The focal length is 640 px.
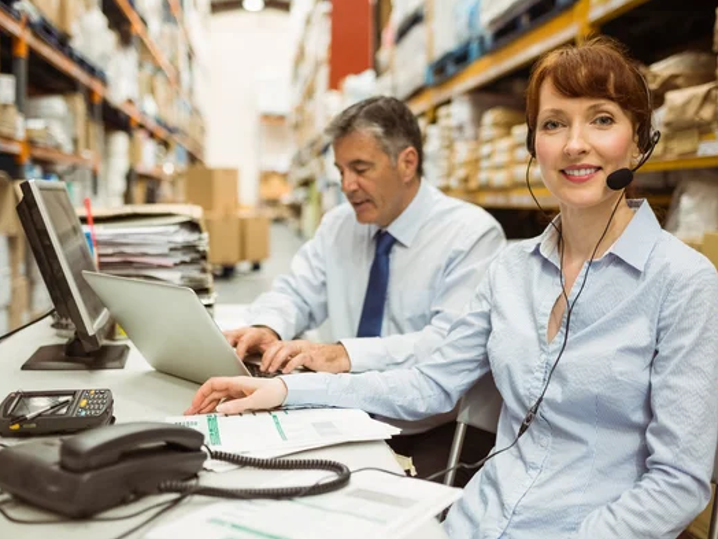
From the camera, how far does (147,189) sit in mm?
7484

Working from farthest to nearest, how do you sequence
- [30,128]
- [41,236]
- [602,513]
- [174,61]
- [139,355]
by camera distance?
[174,61] → [30,128] → [139,355] → [41,236] → [602,513]

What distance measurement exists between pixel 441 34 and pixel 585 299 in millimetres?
2735

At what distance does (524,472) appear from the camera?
110 centimetres

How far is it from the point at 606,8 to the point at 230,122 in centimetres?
1385

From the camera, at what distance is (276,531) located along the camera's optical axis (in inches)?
26.4

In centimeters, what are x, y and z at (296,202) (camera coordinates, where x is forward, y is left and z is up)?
(1384, 133, 144)

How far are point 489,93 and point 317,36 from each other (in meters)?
5.52

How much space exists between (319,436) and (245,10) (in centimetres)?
1633

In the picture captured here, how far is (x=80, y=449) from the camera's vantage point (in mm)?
679

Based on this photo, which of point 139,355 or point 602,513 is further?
point 139,355

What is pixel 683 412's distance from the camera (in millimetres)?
921

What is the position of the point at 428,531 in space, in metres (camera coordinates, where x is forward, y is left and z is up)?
(0.68, -0.07, -0.28)

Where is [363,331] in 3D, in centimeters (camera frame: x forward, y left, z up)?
(186, -1, -18)

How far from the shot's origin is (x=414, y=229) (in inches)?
74.6

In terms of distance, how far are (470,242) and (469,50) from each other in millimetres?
1829

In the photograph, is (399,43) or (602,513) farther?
(399,43)

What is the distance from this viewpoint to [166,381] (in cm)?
130

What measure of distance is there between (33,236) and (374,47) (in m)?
6.11

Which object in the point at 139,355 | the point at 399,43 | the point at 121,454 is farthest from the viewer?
the point at 399,43

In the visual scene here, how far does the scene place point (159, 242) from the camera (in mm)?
1791

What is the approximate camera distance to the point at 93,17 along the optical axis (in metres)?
4.04

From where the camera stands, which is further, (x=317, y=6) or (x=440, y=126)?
(x=317, y=6)
